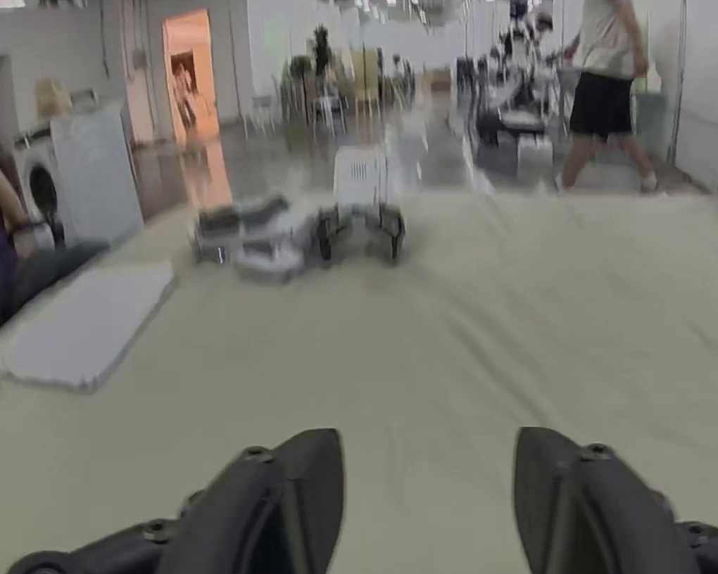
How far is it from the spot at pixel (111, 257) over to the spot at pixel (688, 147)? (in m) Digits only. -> 3.73
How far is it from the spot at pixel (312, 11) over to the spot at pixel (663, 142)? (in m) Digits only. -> 5.89
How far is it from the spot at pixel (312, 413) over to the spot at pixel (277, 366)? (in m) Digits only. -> 0.10
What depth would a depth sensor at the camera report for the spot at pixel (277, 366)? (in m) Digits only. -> 0.51
